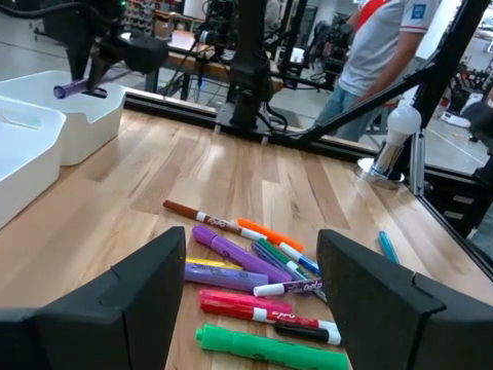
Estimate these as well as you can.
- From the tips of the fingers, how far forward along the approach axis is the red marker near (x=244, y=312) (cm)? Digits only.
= 13.8
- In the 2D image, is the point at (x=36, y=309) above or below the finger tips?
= below
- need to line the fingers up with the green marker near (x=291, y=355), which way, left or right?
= right
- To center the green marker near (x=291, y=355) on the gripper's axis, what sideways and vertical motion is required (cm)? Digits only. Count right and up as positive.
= 3.8, -15.2
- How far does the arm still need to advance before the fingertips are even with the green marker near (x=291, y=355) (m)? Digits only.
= 0.099
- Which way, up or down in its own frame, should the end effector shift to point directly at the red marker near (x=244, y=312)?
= down
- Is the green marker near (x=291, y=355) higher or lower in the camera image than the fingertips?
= lower
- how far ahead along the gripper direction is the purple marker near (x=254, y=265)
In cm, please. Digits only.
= 20.0
